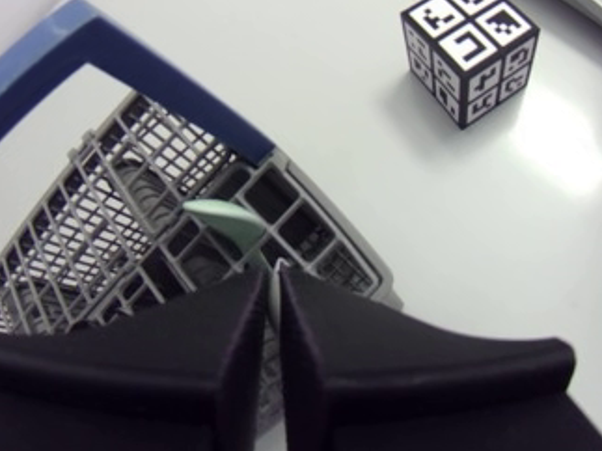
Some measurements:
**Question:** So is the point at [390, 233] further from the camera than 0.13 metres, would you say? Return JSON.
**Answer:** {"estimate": true}

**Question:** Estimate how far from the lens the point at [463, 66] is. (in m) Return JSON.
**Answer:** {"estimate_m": 0.199}

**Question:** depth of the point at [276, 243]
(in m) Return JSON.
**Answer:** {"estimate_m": 0.140}

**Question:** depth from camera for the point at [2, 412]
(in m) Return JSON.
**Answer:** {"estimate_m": 0.036}

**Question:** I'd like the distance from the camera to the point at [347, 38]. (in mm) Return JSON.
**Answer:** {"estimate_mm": 296}

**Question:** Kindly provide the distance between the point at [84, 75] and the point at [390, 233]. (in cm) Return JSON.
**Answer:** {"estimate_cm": 35.4}

